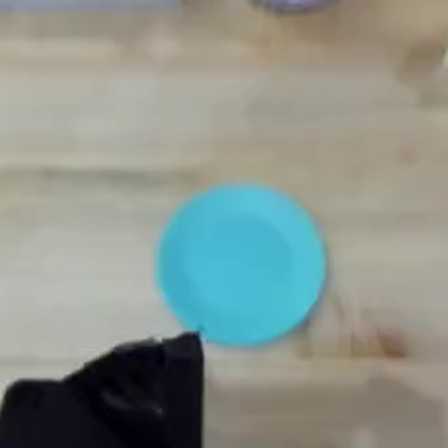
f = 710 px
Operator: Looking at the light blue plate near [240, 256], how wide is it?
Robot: The light blue plate near [240, 256]: about 113 millimeters.
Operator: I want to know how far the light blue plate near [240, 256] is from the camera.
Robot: 489 millimeters or so.
